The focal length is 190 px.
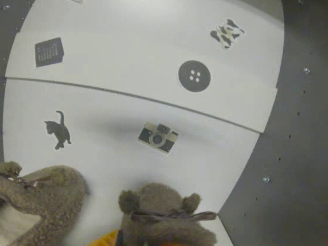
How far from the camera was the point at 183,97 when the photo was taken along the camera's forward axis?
0.218 metres

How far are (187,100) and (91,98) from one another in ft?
0.361

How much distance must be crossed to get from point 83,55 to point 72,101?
65 mm

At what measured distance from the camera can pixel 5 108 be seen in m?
0.190

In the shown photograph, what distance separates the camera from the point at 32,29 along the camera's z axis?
0.556ft

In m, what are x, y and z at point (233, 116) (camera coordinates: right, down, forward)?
(0.088, -0.012, 0.230)

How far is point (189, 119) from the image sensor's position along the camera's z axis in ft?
0.741

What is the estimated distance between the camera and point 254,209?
19.7 cm

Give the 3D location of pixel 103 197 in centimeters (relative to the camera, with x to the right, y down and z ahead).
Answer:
(-8.3, 11.7, 23.4)

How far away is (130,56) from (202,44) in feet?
0.281

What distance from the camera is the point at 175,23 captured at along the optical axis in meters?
0.196

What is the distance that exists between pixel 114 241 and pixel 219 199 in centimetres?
19.8

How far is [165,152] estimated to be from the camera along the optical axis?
0.763ft

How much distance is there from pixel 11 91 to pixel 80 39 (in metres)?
0.118

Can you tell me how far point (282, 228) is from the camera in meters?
0.140

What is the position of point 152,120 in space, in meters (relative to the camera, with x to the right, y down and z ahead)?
(-0.014, -0.003, 0.221)

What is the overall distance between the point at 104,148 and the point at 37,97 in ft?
0.377

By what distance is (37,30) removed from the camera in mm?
172
